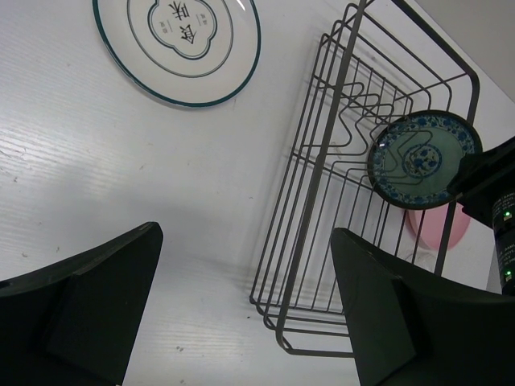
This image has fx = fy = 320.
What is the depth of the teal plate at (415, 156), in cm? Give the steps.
Actual size ≈ 14.8 cm
Edges: (392, 203), (448, 112)
Apparent size = √((448 - 392)² + (203 - 112)²) = 107 px
Depth = focal length · actual size / apparent size = 320 · 14.8 / 107 = 44.3 cm
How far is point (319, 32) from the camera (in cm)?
43.9
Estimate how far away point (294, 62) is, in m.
0.421
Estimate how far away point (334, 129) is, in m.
0.462
